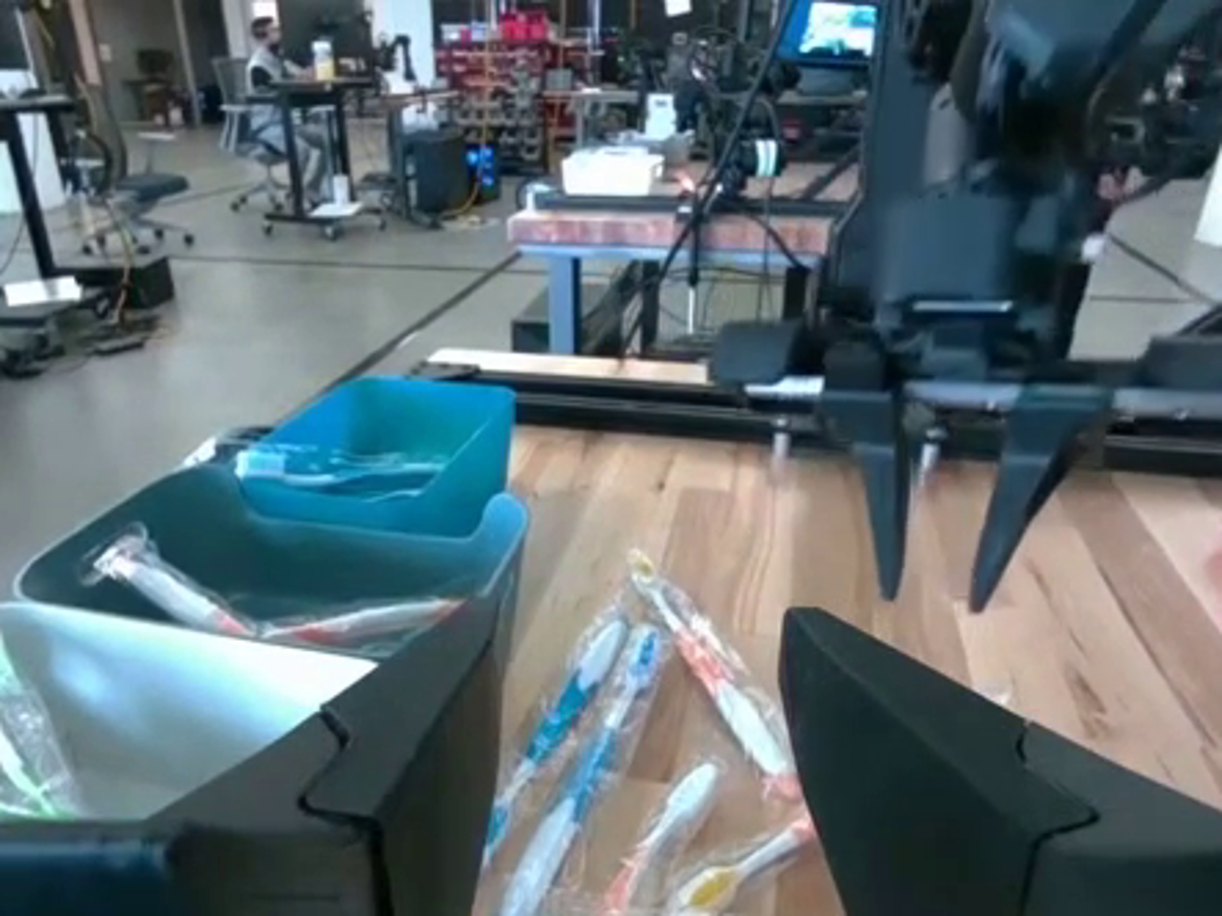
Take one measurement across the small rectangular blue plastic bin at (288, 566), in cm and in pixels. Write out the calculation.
Real span ≈ 21.2 cm
Opposite edges: (67, 535), (519, 564)
Span in pixels = √((519 - 67)² + (564 - 535)²) = 453 px
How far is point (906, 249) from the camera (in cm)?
29.7
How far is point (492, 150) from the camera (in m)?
5.43
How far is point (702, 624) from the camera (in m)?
0.47
